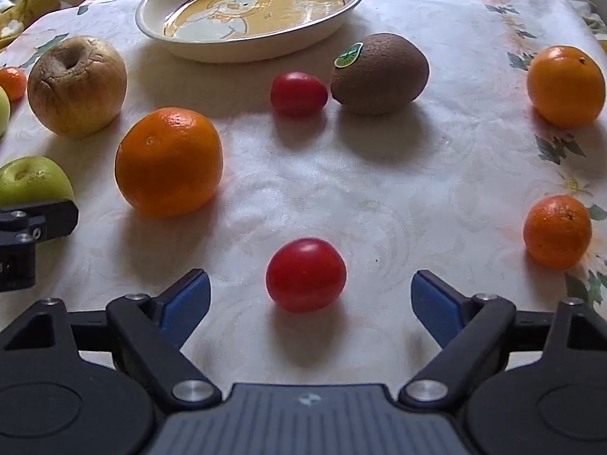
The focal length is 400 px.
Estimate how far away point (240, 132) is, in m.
0.23
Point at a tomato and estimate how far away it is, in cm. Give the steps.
Pixel: (307, 273)
Edge pixels: (269, 294), (341, 257)
Size in the image = √((341 - 269)² + (294 - 257)²) = 81 px
Real size ≈ 3.2 cm
Depth = focal length · real size / size in the image = 400 · 3.2 / 81 = 15.8 cm
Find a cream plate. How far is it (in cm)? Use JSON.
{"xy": [260, 5], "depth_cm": 33.1}
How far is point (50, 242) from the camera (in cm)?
18.9
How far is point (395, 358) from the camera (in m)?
0.15
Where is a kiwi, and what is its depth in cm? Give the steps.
Pixel: (378, 76)
Edge pixels: (358, 43), (398, 109)
Size in the image = √((398 - 358)² + (109 - 43)²) = 77 px
Real size ≈ 4.4 cm
Depth = focal length · real size / size in the image = 400 · 4.4 / 77 = 22.9 cm
